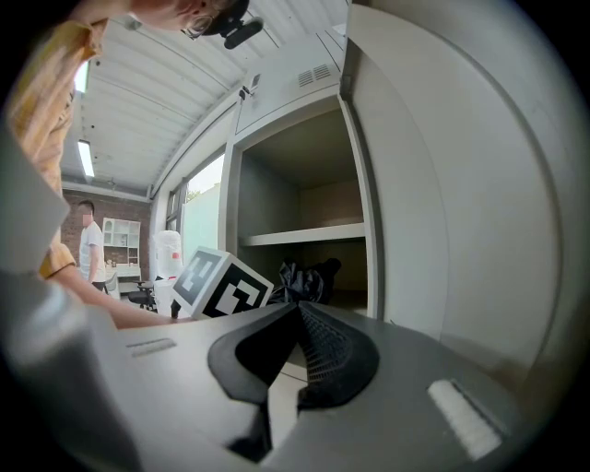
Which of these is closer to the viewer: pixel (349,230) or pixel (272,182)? Pixel (349,230).
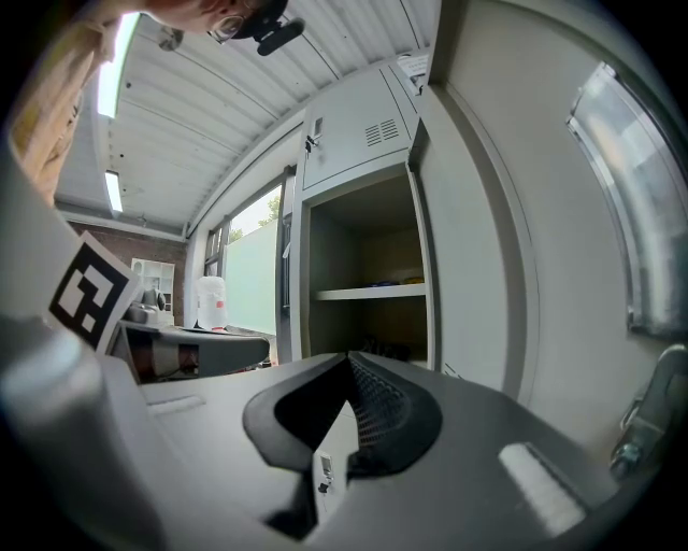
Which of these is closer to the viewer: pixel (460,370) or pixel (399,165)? Pixel (460,370).
